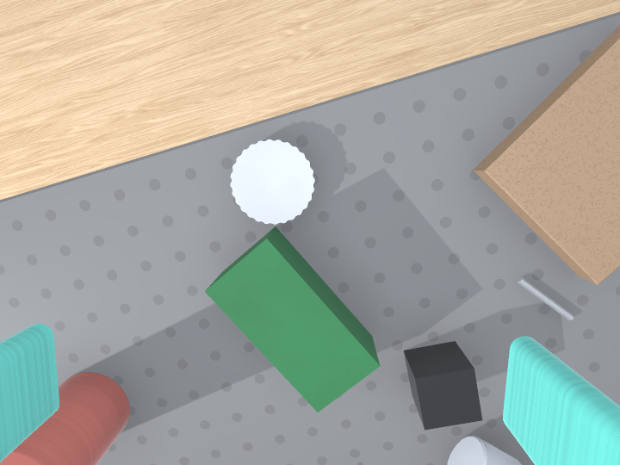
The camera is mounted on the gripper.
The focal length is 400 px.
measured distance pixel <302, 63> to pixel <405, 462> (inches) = 41.4
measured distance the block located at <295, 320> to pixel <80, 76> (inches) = 48.5
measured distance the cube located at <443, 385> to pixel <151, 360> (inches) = 7.9
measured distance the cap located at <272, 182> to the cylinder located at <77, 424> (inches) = 7.6
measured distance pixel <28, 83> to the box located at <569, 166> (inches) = 55.1
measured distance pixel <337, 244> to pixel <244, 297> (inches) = 2.9
